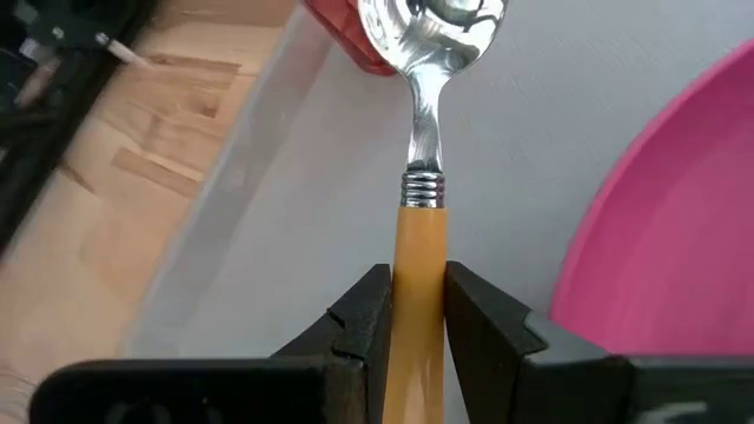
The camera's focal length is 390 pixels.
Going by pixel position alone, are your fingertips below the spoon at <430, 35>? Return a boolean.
true

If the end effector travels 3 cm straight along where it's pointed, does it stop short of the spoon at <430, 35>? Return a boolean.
false

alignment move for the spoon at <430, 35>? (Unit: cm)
0.1 right; 6.4 up

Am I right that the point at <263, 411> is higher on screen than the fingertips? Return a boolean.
false

